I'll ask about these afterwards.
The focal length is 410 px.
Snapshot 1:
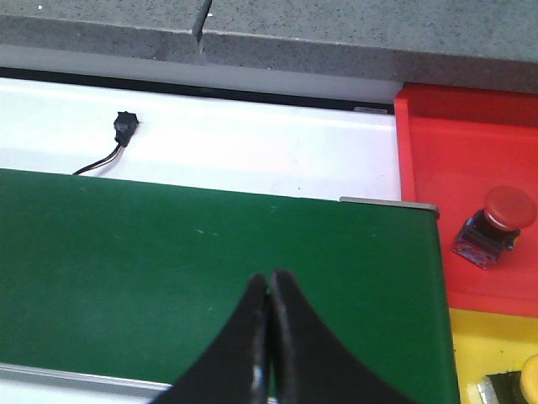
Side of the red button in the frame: right.
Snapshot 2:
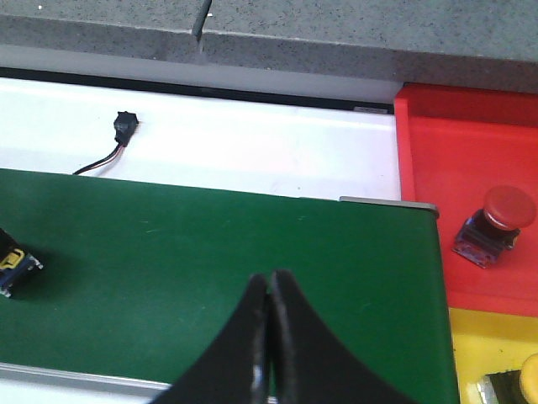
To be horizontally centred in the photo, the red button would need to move left.
